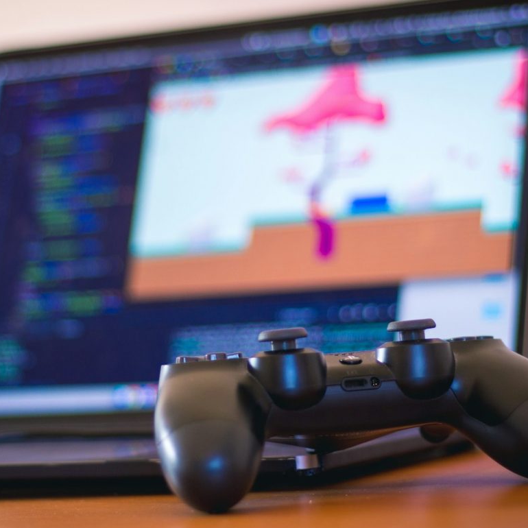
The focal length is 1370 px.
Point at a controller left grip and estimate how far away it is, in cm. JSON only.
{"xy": [210, 434], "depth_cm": 47.8}
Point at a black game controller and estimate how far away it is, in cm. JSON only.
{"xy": [362, 409], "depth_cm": 51.6}
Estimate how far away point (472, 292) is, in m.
0.731
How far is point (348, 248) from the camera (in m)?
0.768
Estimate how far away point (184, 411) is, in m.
0.491
